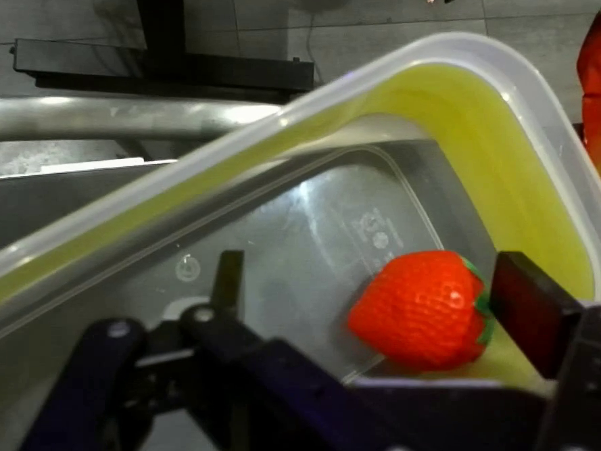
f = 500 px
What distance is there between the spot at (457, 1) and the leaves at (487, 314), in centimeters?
Roughly 116 centimeters.

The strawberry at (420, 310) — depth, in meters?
Roughly 0.17 meters.

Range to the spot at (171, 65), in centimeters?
Roughly 86 centimeters.

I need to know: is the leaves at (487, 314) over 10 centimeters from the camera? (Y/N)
Y.

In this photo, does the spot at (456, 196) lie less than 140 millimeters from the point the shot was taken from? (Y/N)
N.

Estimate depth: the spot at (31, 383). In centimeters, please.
Roughly 18 centimeters.

